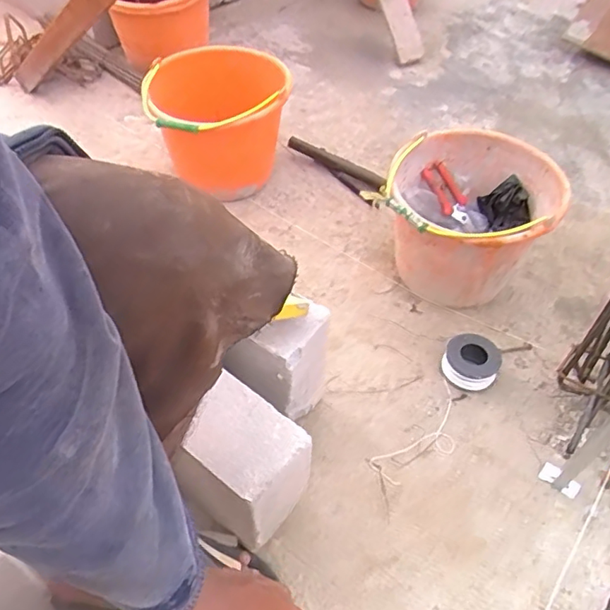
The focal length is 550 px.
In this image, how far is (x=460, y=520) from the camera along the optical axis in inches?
29.83

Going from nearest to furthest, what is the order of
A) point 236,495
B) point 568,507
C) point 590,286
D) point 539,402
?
point 236,495, point 568,507, point 539,402, point 590,286

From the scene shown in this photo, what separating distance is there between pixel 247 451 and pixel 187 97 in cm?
88.6

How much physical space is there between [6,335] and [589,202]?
1.242 meters

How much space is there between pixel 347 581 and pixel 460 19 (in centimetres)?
168.3

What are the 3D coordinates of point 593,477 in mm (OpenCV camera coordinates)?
(416, 249, 797)

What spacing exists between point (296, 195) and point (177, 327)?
888 millimetres

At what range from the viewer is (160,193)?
0.328 meters

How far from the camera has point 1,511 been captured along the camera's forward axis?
0.896 ft

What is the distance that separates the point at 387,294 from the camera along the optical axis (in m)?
1.023

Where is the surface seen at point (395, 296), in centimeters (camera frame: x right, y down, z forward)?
(16.7, -1.5, 102.3)

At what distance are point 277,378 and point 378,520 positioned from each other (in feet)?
0.807

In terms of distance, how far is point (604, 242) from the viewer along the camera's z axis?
1.136 meters

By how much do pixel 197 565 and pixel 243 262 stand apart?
7.68 inches

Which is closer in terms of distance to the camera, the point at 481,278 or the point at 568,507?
the point at 568,507

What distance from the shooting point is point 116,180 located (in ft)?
1.062

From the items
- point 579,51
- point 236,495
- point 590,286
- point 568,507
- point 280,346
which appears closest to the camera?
point 236,495

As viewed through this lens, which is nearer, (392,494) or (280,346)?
(280,346)

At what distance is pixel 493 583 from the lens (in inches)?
27.69

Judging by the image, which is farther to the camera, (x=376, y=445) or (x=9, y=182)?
(x=376, y=445)

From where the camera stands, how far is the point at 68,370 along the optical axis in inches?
10.97

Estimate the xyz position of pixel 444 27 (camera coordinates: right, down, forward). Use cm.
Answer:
(44.1, -87.9, 174.7)

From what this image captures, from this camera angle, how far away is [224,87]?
3.699ft
